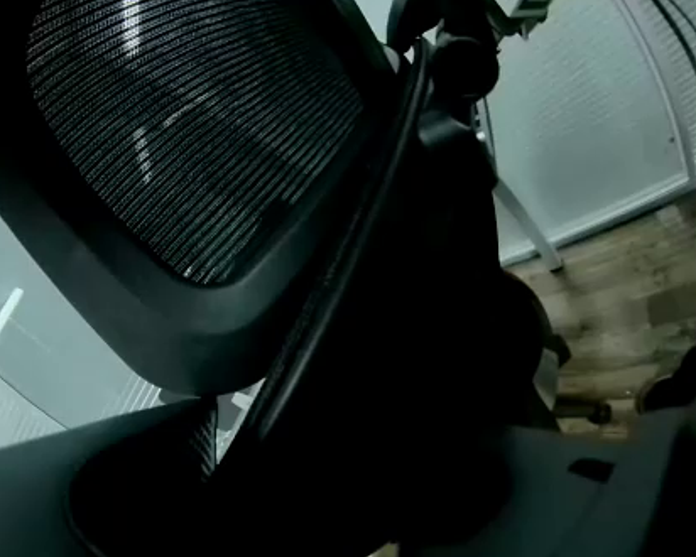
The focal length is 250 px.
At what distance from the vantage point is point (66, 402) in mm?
408

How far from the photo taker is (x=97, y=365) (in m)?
0.49

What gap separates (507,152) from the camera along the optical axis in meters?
0.74

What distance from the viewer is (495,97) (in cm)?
61.7

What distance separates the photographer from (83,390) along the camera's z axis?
449 mm

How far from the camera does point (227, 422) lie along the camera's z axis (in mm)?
640
